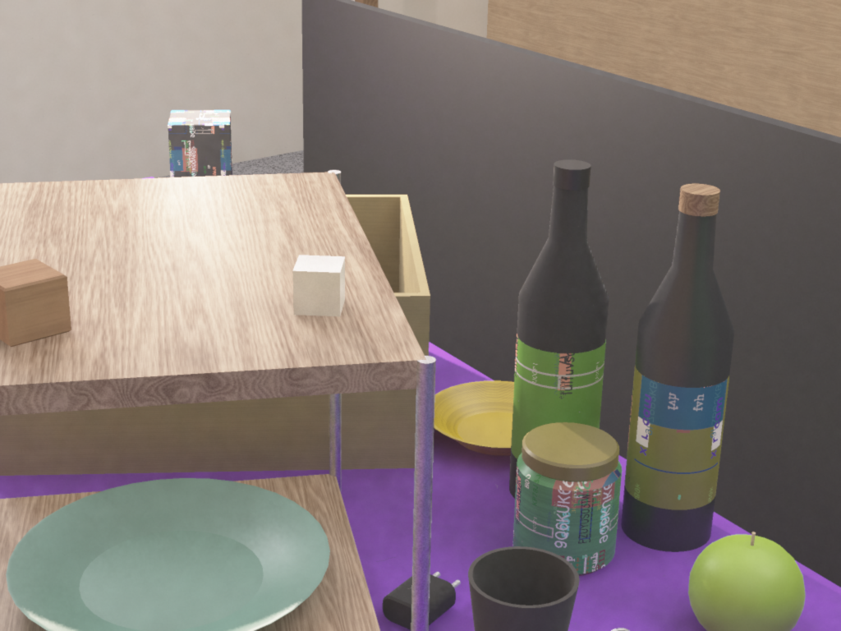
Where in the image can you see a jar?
(568,494)

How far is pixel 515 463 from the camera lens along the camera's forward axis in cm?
119.6

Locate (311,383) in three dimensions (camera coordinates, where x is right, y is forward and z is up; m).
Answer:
(-0.060, 0.753, -0.037)

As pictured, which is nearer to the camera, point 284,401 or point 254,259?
point 254,259

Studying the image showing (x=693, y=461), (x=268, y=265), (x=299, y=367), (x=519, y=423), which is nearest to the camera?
(x=299, y=367)

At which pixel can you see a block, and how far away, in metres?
(319, 285), 0.810 metres

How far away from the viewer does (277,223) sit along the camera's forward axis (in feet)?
3.206

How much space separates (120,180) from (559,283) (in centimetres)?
36.2

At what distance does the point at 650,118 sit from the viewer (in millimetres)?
1558

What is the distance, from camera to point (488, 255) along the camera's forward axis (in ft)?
6.156

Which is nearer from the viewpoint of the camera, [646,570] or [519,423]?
[646,570]

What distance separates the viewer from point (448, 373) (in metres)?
1.452

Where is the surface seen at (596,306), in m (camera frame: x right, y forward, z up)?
(0.145, 1.127, 0.008)

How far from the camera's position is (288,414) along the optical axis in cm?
122.5

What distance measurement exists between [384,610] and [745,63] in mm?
3916

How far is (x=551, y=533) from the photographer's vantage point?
1.074 metres

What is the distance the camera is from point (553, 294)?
44.10 inches

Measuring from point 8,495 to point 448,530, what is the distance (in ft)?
1.269

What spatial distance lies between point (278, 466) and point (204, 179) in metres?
0.299
